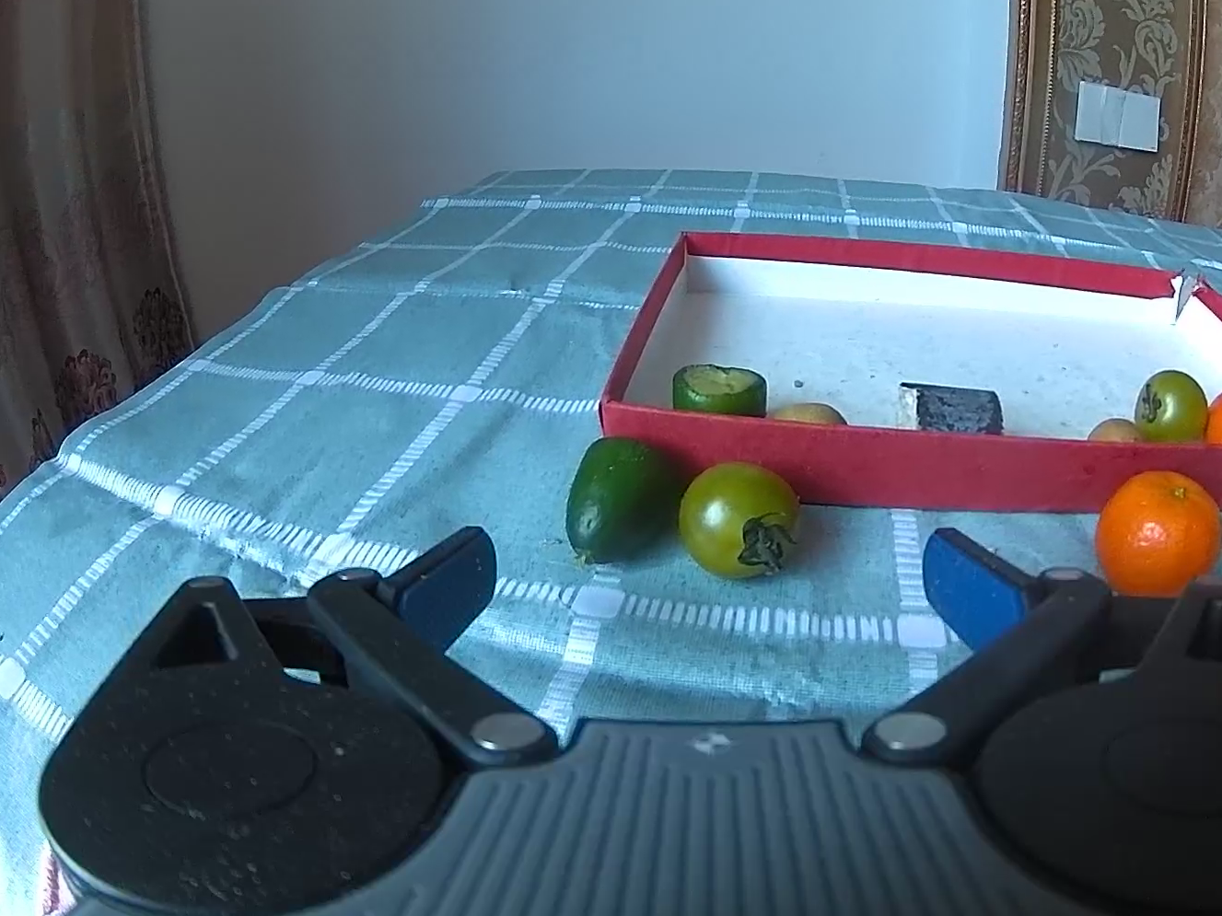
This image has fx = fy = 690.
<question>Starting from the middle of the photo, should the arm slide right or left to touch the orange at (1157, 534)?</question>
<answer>Right</answer>
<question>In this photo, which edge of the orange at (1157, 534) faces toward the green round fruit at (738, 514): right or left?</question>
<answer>Left</answer>
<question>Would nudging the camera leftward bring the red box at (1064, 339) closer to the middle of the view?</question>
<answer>No</answer>
